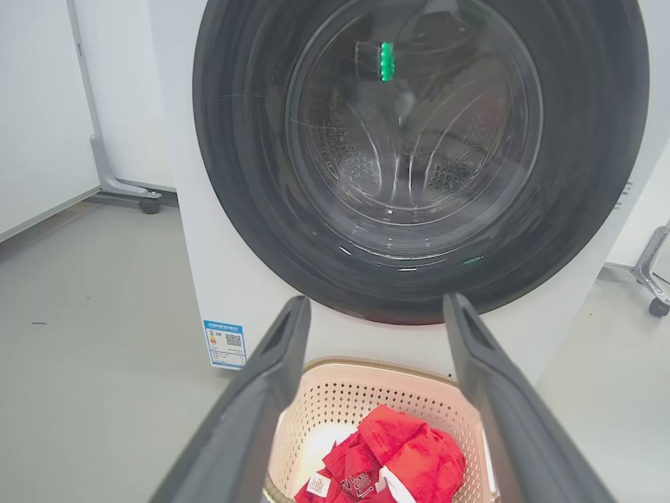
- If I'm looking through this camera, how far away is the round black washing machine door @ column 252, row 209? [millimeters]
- 432 millimeters
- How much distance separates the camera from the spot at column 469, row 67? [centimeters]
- 36.3 centimeters
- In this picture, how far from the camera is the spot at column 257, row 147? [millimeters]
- 404 millimeters
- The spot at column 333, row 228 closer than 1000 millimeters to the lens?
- yes
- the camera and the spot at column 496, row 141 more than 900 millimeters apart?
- no
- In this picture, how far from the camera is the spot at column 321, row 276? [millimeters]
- 466 millimeters
